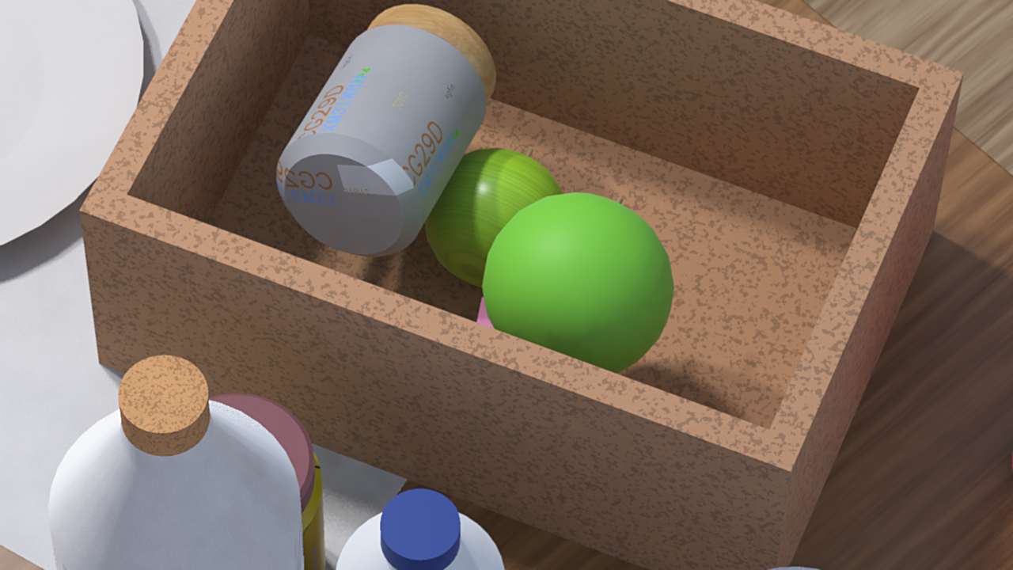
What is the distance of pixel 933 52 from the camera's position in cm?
284.0

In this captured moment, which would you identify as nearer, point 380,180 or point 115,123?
point 380,180

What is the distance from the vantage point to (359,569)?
1.606m

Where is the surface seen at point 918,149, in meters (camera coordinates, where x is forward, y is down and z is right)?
(1.703, -0.054, 0.165)

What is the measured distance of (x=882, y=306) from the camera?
68.38 inches

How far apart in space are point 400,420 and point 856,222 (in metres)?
0.231

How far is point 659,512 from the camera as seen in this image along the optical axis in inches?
66.70

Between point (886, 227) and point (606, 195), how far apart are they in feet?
0.593

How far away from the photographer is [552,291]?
167.8cm

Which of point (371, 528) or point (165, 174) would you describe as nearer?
point (371, 528)

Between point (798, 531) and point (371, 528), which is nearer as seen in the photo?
point (371, 528)

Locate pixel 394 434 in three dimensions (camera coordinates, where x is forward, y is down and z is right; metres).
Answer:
(1.730, 0.061, -0.045)

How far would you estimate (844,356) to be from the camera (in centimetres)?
166.7

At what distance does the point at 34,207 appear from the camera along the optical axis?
180.5cm

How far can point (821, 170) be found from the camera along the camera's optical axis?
1.796 meters

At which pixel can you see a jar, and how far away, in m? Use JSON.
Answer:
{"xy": [387, 131], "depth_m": 1.713}

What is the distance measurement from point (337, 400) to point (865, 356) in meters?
0.216

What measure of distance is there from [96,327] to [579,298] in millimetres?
214
